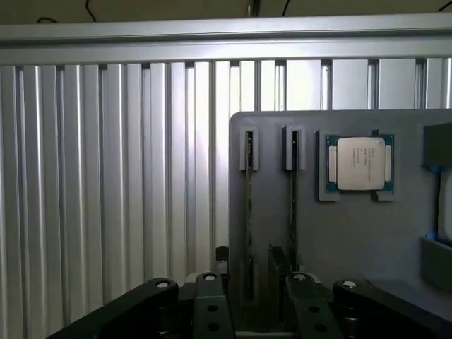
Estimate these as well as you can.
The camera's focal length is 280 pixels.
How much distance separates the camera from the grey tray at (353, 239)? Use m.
Roughly 0.236 m
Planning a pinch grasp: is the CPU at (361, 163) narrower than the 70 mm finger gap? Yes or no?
Yes
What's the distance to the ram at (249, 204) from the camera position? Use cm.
Roughly 23.3 cm
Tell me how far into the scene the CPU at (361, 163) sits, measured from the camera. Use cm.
Roughly 21.9 cm
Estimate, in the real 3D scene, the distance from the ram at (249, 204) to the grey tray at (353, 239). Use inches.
Roughly 3.7 in
